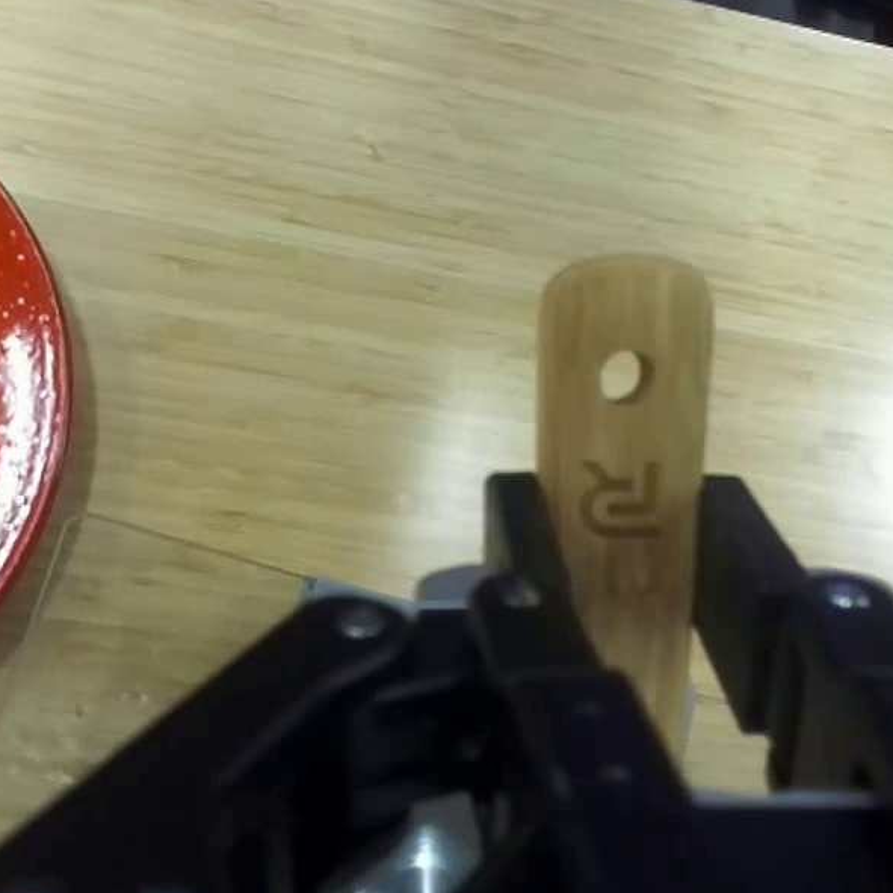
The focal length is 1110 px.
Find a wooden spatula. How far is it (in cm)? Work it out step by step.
Location: (624, 307)
Opposite edges: (546, 494), (697, 505)
Size in pixels = √((697 − 546)² + (505 − 494)²) = 151 px
Real size ≈ 2.2 cm
Distance from the camera = focal length × real size / size in pixels = 1110 × 2.2 / 151 = 16.2 cm
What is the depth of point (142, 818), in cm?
9.0
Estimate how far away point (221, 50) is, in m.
0.448
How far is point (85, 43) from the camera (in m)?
0.436
